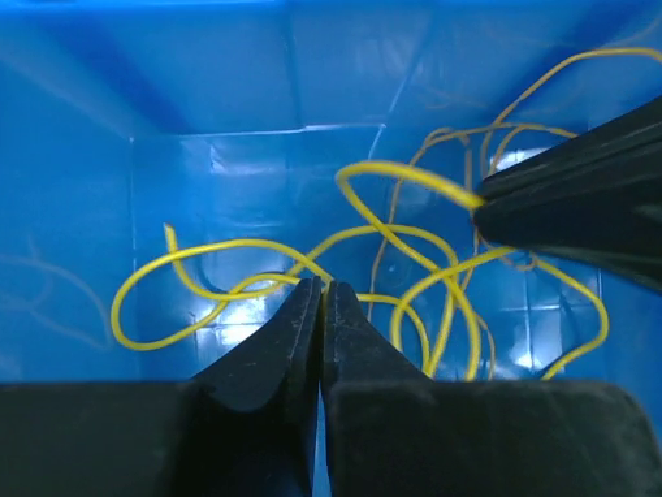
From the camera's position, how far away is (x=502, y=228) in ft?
0.40

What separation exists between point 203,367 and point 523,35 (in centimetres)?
17.0

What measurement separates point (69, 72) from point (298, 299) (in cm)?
9.1

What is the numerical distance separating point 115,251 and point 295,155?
3.19 inches

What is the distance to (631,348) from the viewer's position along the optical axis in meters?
0.20

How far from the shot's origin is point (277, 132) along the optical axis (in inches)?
8.43

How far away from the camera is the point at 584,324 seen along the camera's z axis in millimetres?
218

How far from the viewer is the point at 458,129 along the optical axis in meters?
0.21

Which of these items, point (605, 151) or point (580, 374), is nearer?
point (605, 151)

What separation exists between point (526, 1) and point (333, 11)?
0.04 m

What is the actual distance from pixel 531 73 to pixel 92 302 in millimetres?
168

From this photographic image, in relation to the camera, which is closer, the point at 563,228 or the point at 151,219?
the point at 563,228

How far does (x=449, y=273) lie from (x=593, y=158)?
0.373 ft

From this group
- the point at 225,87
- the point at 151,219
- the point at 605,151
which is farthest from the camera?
the point at 151,219

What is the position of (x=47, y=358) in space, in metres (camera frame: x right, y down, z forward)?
(-0.084, 0.033, 0.153)

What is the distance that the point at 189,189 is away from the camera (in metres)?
0.21

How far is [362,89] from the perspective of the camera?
6.66 inches

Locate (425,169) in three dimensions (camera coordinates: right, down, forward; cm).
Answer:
(4.1, -3.4, 21.7)

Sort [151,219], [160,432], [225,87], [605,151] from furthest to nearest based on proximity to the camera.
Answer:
1. [151,219]
2. [225,87]
3. [605,151]
4. [160,432]

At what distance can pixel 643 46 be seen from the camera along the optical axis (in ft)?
0.46

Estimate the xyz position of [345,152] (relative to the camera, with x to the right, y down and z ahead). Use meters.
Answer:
(0.006, -0.040, 0.214)

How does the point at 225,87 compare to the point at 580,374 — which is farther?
the point at 580,374

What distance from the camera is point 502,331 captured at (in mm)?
218
